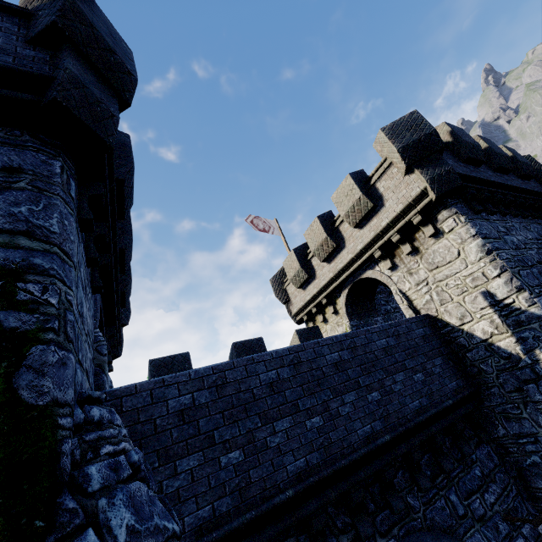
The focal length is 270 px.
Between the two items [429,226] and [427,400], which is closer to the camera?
[427,400]

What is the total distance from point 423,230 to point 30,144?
1040 cm

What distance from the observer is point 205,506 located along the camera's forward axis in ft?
14.2

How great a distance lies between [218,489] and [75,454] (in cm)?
305

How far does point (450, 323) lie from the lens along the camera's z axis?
8.93 m

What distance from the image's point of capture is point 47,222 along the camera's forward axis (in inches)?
122

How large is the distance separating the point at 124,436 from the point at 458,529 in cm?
786

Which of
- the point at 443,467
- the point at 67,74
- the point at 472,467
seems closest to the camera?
the point at 67,74

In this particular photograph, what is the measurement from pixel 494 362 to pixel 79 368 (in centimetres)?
1014

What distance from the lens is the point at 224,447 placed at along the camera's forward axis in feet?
16.0

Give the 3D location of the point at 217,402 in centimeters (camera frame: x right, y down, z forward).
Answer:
(-104, 255, 525)

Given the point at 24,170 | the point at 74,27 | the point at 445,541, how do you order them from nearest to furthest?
the point at 24,170 < the point at 74,27 < the point at 445,541

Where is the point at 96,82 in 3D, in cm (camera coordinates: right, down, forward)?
(-272, -293, 421)

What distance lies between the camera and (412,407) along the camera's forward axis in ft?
23.0

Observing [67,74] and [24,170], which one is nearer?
[24,170]

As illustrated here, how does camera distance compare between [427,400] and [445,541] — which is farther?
[427,400]

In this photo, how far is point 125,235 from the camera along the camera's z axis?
8258 millimetres

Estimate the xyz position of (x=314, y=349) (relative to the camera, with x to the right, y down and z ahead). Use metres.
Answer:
(1.10, 1.97, 6.82)

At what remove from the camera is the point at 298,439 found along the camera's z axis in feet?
17.9

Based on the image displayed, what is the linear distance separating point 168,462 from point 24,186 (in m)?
4.49

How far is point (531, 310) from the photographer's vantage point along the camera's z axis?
23.7ft

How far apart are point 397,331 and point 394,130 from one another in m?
6.81

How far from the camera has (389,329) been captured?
828cm
